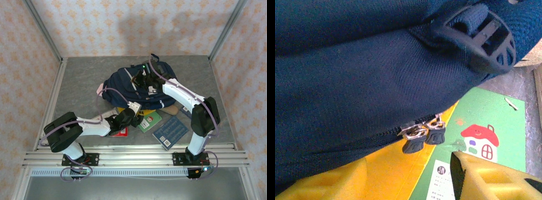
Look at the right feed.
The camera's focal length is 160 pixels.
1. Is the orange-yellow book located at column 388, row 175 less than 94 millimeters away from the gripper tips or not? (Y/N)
Y.
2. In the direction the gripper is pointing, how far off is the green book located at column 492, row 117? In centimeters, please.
Close to 6.9 centimeters.
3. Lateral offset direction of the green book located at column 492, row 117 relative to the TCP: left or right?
Going by the photo, right.
